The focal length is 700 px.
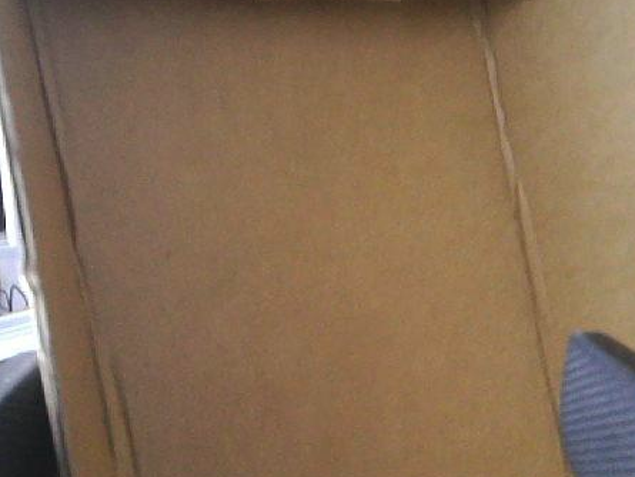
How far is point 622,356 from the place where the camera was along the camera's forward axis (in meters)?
0.108

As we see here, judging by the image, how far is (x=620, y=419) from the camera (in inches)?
4.03

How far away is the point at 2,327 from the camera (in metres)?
2.808

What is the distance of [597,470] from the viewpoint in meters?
0.111

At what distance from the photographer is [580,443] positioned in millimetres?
116

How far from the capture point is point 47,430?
0.373ft

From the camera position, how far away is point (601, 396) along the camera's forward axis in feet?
0.352
